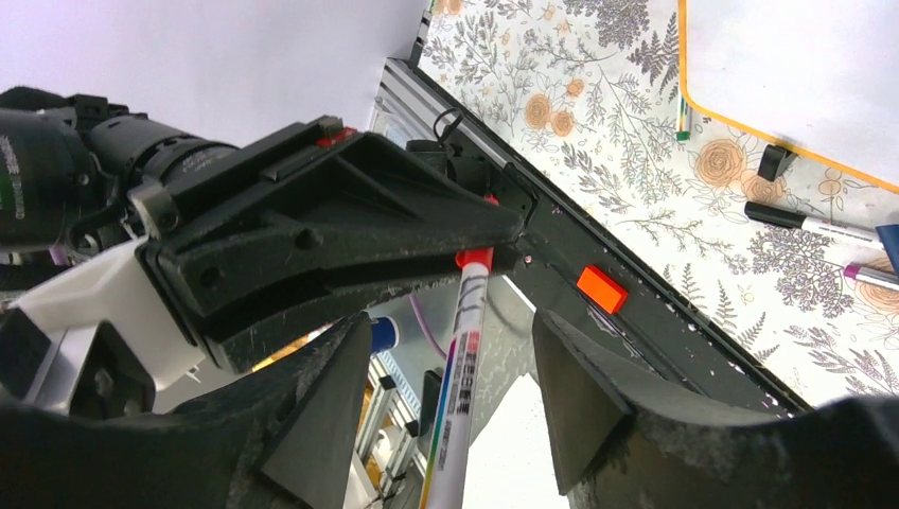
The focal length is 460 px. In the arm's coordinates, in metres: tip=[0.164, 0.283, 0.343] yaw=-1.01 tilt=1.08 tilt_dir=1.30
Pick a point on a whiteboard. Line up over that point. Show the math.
Whiteboard: pixel (791, 63)
Going straight down, the gripper lands at: (466, 312)
Gap right in the image ≈ 0.007 m
Gap up in the image ≈ 0.116 m
Image right, in the arm's axes = (cos(yaw), sin(yaw)) = (cos(-1.01), sin(-1.01)) = (0.532, -0.847)
Image up, in the arm's axes = (-sin(yaw), cos(yaw)) = (0.847, 0.532)
Move = gap right × image right + gap up × image up = 0.007 × (0.532, -0.847) + 0.116 × (0.847, 0.532) = (0.102, 0.056) m
Goal = tip + move = (0.164, 0.283) + (0.102, 0.056) = (0.266, 0.339) m
Length of the move = √(0.102² + 0.056²) = 0.116 m
Lined up already (within 0.02 m)? 0.116 ≥ 0.02, so no
